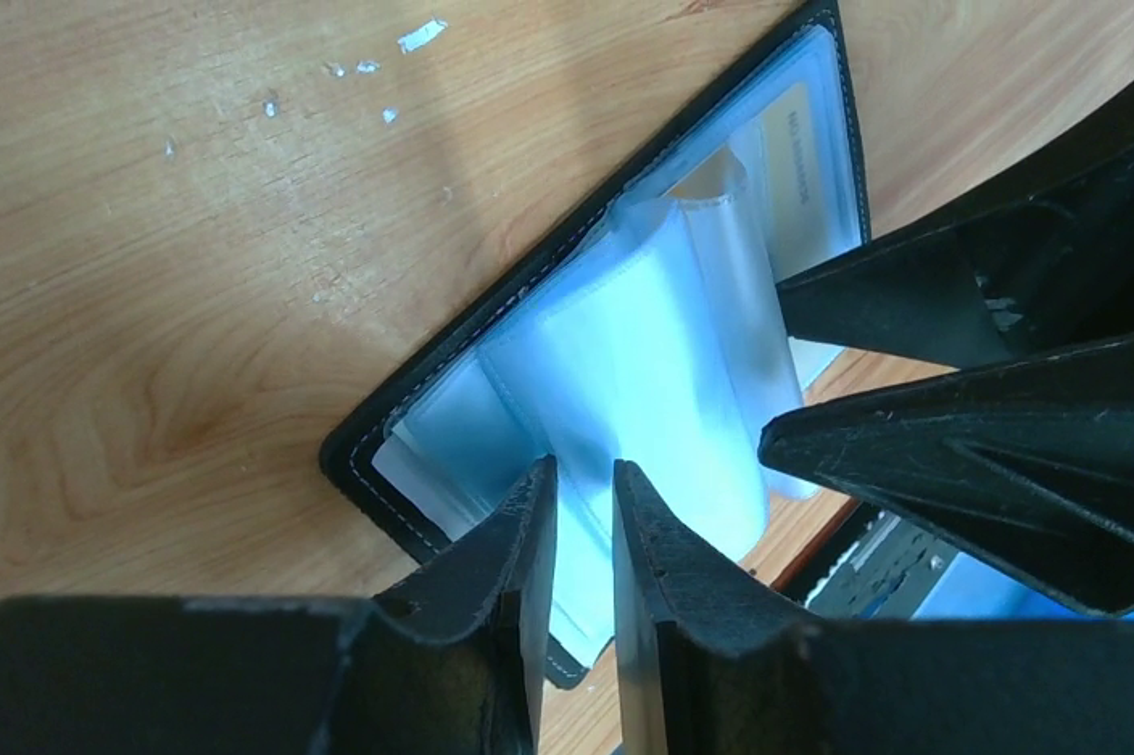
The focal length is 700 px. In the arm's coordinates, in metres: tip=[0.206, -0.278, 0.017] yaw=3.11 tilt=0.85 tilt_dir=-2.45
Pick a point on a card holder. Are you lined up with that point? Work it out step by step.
Card holder: pixel (620, 354)
Spot straight below the gripper: (578, 472)
Gap right in the picture ≈ 0.007 m
Gap up in the picture ≈ 0.026 m
Picture right, in the arm's axes = (cos(yaw), sin(yaw)) = (cos(3.11), sin(3.11)) = (-1.000, 0.032)
Picture up, in the arm's axes = (-sin(yaw), cos(yaw)) = (-0.032, -1.000)
Move = gap right × picture right + gap up × picture up = 0.007 × (-1.000, 0.032) + 0.026 × (-0.032, -1.000) = (-0.008, -0.026) m
New position = tip + move = (0.206, -0.278) + (-0.008, -0.026) = (0.198, -0.304) m
Length of the move = √((-0.008)² + (-0.026)²) = 0.027 m
Lined up (within 0.02 m)? 0.027 ≥ 0.02, so no
